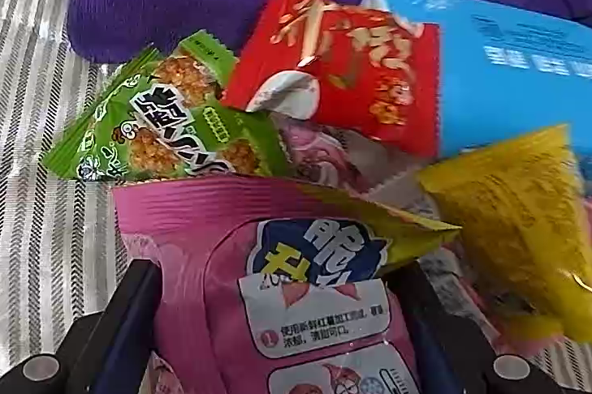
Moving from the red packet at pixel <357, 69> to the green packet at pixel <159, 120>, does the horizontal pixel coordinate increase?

no

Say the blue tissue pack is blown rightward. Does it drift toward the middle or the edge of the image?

the edge

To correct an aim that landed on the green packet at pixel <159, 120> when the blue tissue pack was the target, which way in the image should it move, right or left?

right

